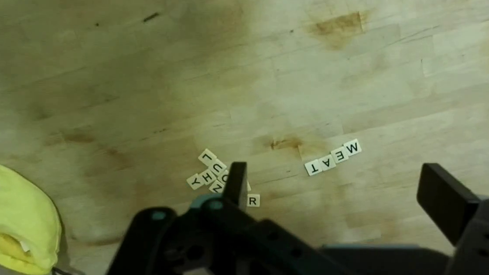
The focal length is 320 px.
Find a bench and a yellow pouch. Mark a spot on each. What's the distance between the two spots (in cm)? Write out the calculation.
Bench: at (382, 92), depth ≈ 38.7 cm
Yellow pouch: at (25, 210), depth ≈ 44.2 cm
Gap across the image ≈ 49.8 cm
Depth gap = 44.2 - 38.7 = 5.5 cm
Straight-line distance = sqrt(gap across the image^2 + depth gap^2) = sqrt(49.8^2 + 5.5^2) = 50.1 cm
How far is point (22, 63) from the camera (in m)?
0.406
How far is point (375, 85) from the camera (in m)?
0.385
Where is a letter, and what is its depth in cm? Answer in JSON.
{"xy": [327, 162], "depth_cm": 41.6}
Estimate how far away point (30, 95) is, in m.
0.419
